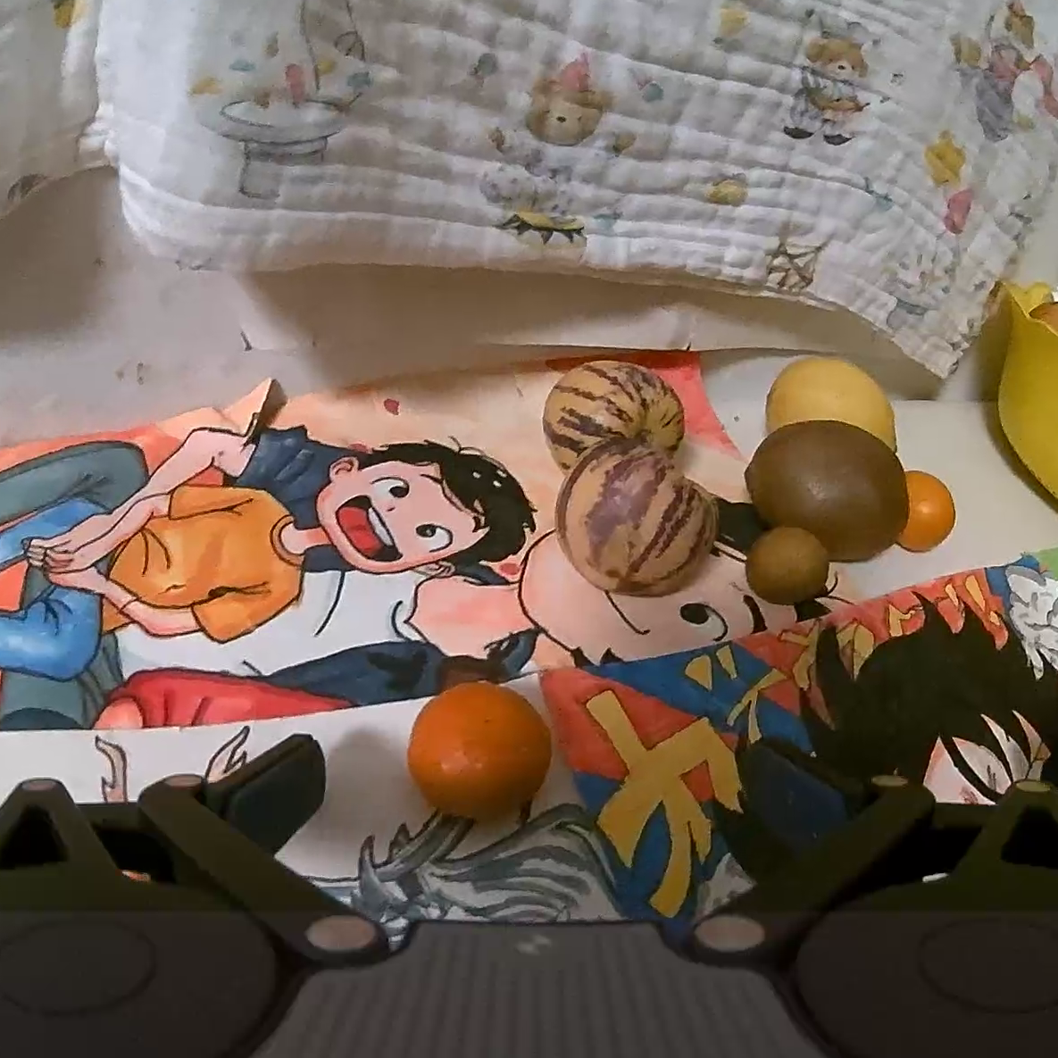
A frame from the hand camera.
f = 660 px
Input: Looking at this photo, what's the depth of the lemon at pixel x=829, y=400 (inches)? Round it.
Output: The depth is 10 in.
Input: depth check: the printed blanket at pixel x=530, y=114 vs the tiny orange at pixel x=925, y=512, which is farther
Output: The tiny orange is further away.
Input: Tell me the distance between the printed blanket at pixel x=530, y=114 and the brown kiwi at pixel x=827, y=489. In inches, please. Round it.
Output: They're about 7 in apart.
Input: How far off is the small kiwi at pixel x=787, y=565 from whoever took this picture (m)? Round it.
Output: 0.21 m from the camera.
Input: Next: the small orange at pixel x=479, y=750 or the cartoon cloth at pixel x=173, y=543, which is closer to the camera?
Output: That's the small orange.
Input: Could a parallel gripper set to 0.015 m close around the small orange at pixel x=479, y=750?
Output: no
